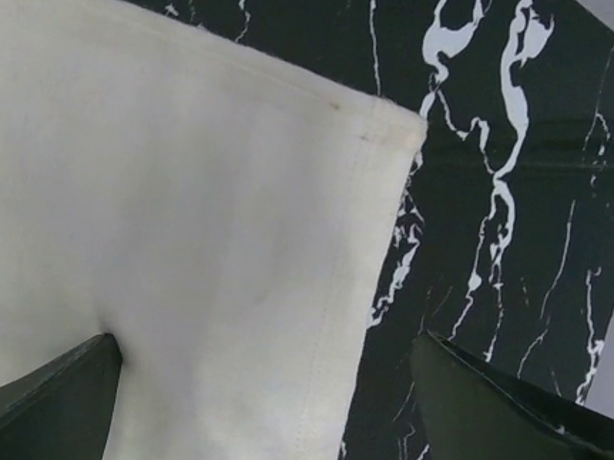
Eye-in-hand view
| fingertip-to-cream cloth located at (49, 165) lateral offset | Left 51 millimetres |
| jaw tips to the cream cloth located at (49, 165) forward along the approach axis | 26 millimetres |
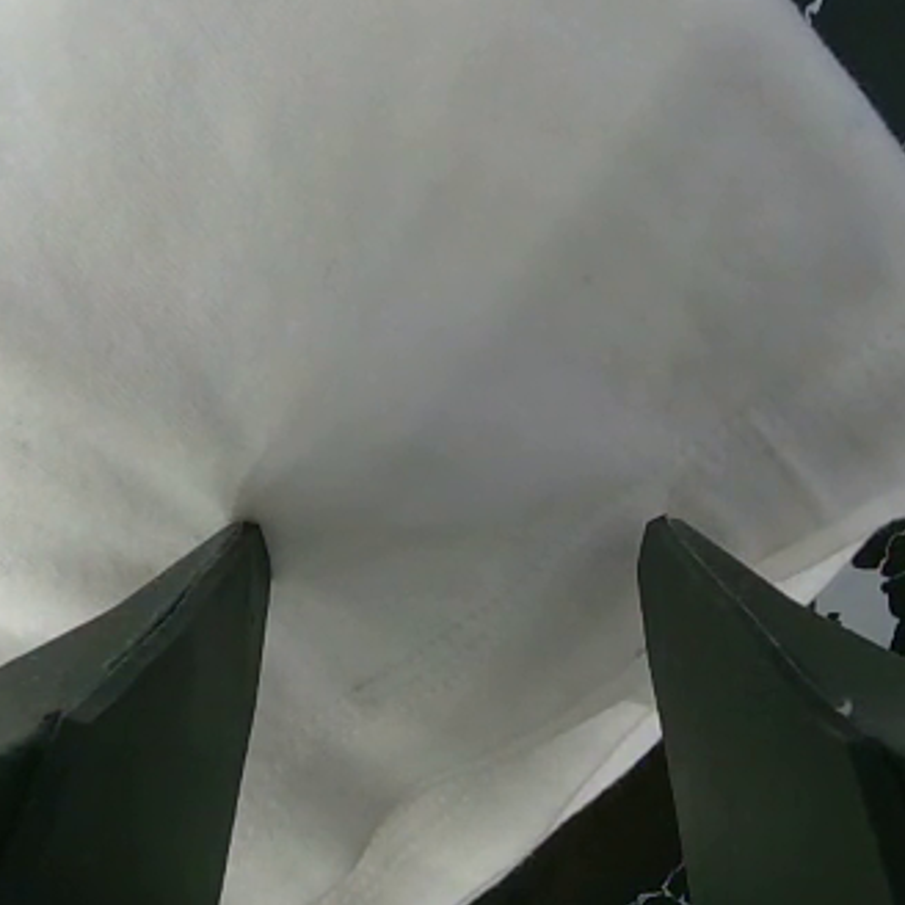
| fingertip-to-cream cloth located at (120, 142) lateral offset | Left 36 millimetres |
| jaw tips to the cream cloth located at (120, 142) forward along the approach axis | 20 millimetres |
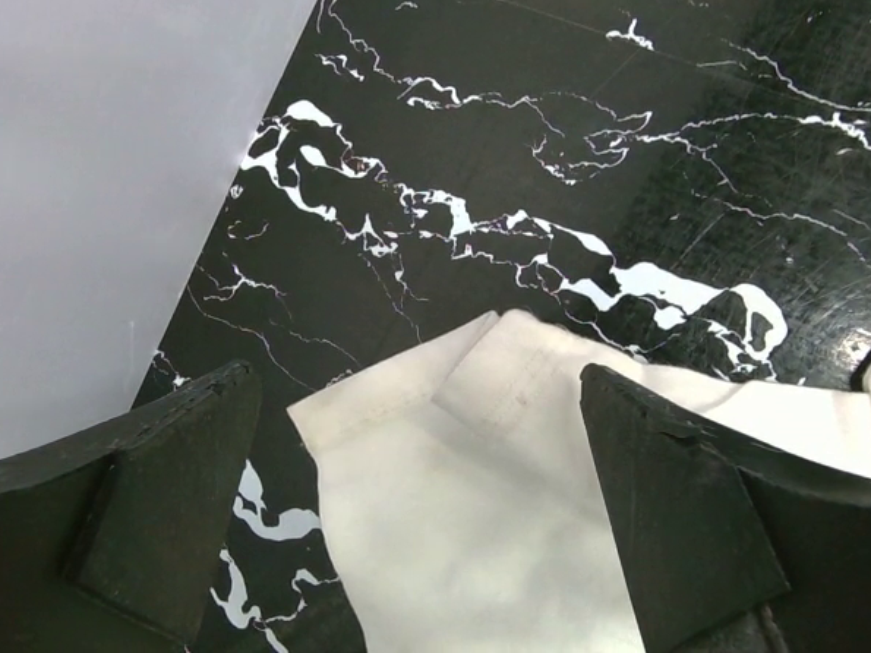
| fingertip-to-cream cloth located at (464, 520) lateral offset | Right 15 millimetres |
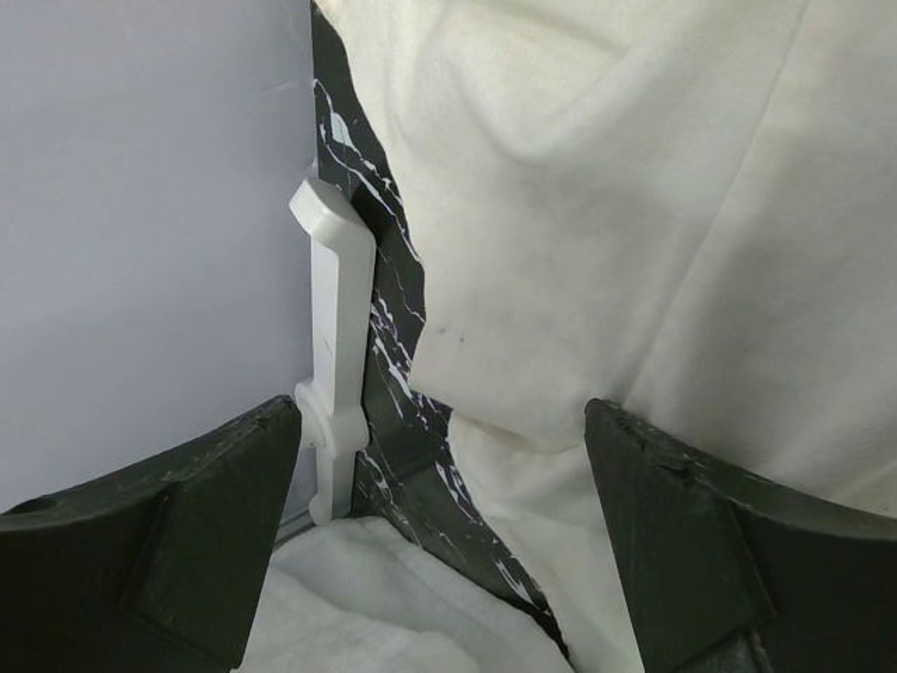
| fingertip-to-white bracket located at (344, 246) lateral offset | Left 43 millimetres |
